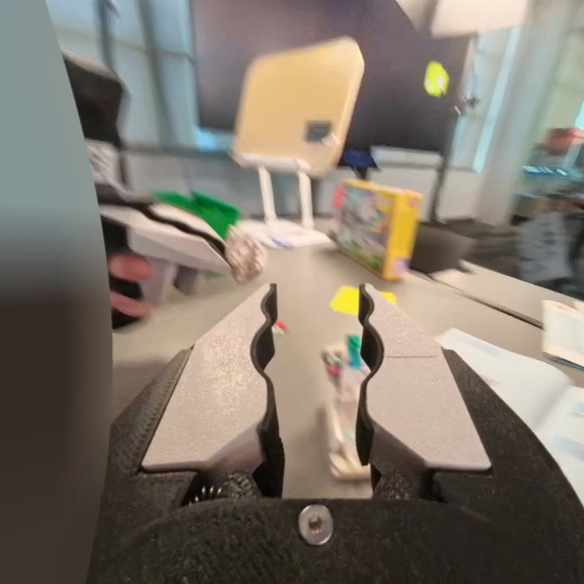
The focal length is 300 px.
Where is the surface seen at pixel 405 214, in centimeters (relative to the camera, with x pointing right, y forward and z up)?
(18.1, 47.6, 12.0)

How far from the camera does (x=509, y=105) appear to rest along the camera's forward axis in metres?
4.298

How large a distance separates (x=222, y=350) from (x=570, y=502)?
8.8 cm

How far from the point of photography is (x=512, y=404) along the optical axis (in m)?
0.233

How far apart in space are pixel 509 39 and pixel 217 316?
5786mm

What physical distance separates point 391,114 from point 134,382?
2069 mm

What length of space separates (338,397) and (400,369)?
0.531ft

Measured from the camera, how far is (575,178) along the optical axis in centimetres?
468.7

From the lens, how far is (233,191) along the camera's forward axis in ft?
10.103

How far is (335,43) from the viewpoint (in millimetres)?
599

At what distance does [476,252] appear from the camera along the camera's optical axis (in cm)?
315.2

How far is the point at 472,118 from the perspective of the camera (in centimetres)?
426.4

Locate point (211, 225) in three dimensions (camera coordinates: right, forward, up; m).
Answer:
(-0.116, 0.471, 0.096)

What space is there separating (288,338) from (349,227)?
1.121 feet

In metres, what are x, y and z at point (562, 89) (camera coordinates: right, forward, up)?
(4.035, 4.403, 2.983)

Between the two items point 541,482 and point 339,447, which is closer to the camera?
point 541,482

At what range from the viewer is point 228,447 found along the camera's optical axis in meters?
0.065

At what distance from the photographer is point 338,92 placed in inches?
23.30

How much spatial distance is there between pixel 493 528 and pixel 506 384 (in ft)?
0.895

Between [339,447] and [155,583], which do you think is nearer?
[155,583]
